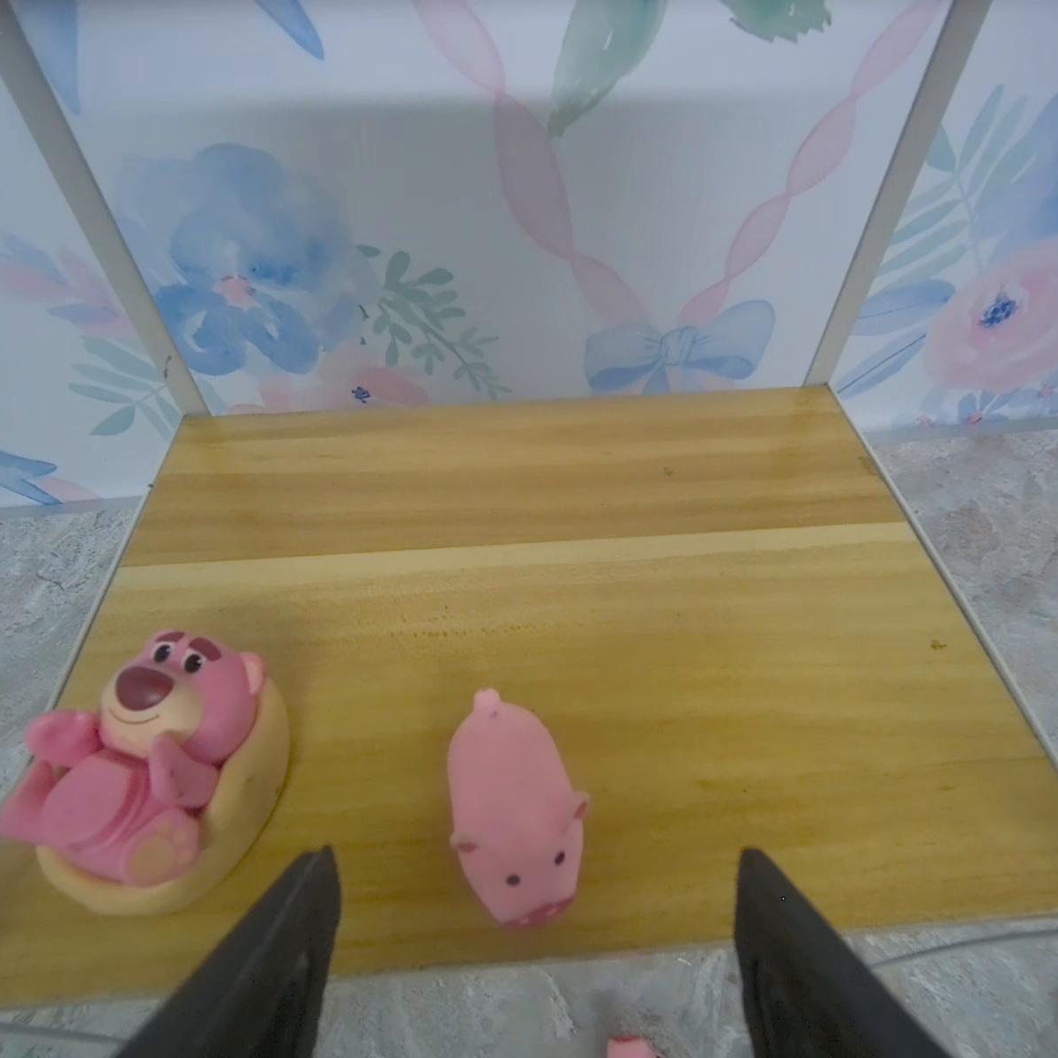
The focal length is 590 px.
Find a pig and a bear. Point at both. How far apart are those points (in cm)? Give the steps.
Pig: at (519, 814), depth ~ 13.6 cm
Bear: at (146, 771), depth ~ 13.5 cm
Gap in the image plane ~ 8.6 cm
Depth gap = 13.6 - 13.5 = 0.1 cm
Total distance = sqrt(gap in the image plane**2 + depth gap**2) = sqrt(8.6**2 + 0.1**2) = 8.6 cm
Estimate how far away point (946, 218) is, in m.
0.402
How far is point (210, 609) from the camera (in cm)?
19.8
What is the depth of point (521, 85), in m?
0.321
